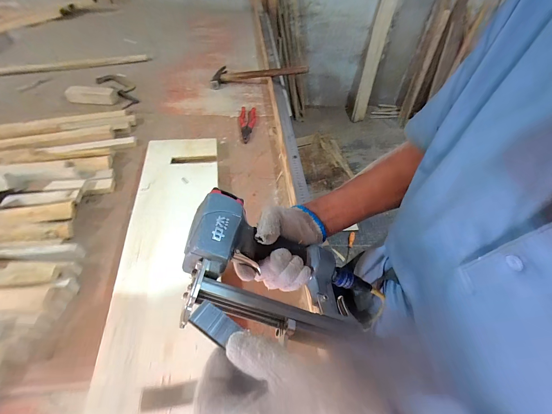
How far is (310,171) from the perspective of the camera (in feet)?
5.797

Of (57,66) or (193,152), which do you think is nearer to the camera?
(193,152)

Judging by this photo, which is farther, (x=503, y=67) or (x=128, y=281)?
(x=128, y=281)

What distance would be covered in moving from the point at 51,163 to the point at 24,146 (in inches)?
6.00

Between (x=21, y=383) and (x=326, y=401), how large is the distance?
0.532 metres

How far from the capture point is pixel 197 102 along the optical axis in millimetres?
973

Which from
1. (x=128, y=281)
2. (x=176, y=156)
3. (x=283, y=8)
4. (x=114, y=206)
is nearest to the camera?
(x=128, y=281)

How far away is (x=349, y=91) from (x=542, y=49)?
2.275m

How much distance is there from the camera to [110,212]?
64.1 centimetres

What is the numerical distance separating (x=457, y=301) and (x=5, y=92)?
61.28 inches

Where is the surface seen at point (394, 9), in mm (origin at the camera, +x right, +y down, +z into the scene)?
(783, -1303, 1696)

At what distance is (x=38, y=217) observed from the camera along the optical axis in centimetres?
56.5

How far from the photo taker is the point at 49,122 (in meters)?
0.808

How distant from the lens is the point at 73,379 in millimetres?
431

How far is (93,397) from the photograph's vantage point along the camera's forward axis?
0.380 meters

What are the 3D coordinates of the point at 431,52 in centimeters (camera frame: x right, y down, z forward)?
(116.4, -116.1, 193.0)

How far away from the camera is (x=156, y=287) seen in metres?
0.517

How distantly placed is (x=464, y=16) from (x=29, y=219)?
2.586m

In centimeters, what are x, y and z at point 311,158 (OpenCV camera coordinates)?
(24.7, -33.2, 177.7)

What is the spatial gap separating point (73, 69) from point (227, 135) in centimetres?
78.6

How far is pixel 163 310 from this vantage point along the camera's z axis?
48.9cm

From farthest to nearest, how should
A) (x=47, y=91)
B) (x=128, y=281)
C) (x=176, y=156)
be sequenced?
(x=47, y=91), (x=176, y=156), (x=128, y=281)
